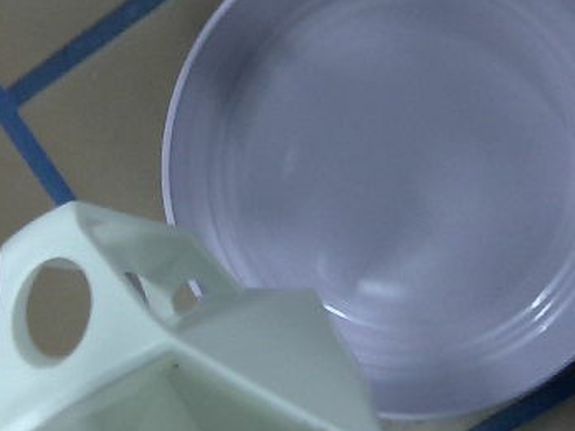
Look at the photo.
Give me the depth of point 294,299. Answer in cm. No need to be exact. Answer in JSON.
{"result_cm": 21}
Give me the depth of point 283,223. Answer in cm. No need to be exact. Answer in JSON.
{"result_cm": 33}
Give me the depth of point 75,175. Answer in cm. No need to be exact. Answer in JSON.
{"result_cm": 34}
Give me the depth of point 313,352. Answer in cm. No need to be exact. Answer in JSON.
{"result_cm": 18}
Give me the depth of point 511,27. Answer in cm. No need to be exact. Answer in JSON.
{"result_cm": 30}
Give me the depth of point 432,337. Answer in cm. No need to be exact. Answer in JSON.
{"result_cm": 33}
